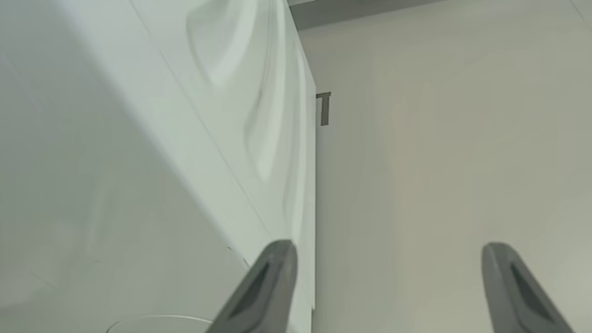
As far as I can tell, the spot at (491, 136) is 0.598m from the camera.
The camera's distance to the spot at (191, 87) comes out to 0.310m.
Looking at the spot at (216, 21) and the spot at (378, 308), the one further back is the spot at (378, 308).
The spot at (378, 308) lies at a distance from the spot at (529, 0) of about 0.629m.
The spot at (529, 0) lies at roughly 0.799m from the camera.
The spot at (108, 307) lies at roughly 0.377m from the camera.
